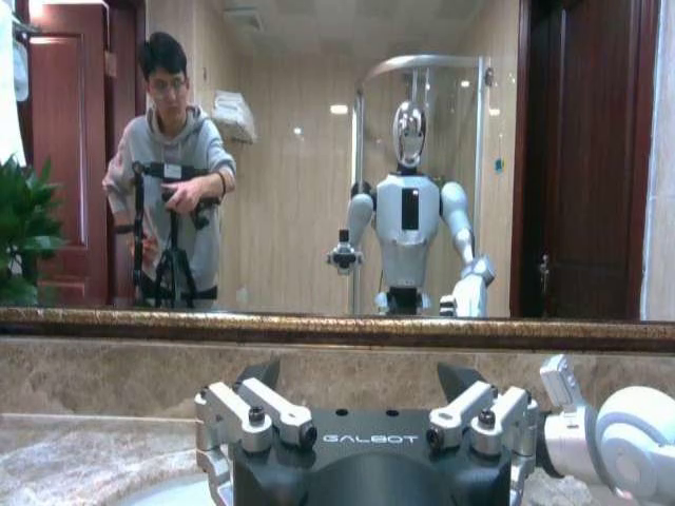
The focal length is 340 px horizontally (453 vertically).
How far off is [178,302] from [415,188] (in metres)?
0.90

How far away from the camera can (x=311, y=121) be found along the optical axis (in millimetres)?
2360

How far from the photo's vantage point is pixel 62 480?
1.607 ft

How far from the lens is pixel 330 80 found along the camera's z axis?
7.842ft

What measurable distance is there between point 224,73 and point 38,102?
113.3cm

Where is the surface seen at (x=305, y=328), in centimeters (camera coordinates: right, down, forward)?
(-7.4, 10.0, 64.9)

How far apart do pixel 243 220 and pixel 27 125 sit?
1.31 meters

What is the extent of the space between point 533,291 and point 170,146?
154.9 centimetres

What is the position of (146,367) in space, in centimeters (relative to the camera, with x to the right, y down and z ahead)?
(-37.0, 15.4, 63.7)

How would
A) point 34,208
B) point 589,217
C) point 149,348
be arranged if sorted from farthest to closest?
point 589,217, point 34,208, point 149,348

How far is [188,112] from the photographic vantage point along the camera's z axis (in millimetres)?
1306

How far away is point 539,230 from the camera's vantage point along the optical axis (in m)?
1.49

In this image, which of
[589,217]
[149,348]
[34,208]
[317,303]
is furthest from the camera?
[317,303]

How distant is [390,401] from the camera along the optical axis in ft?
2.14

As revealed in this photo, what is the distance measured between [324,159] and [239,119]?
67.3 cm

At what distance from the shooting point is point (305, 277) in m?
2.13

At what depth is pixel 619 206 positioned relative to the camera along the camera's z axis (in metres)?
1.10

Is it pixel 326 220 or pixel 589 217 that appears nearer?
pixel 589 217

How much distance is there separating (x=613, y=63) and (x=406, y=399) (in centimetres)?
115.5

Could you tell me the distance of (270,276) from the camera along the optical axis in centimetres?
209.2

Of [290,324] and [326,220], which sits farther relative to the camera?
[326,220]

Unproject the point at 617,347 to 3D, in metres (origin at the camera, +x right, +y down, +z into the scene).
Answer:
(0.532, 0.131, 0.670)

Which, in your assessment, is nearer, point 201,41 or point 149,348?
point 149,348
